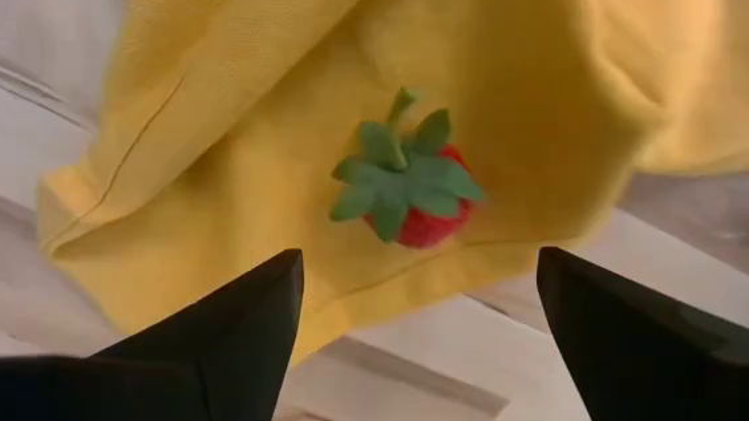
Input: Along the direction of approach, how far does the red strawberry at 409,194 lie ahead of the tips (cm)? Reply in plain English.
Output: Approx. 1.0 cm.
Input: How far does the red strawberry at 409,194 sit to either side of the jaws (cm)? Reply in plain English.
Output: Maybe 0.4 cm left.
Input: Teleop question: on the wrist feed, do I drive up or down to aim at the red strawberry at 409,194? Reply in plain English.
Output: Up, as the camera sees it.
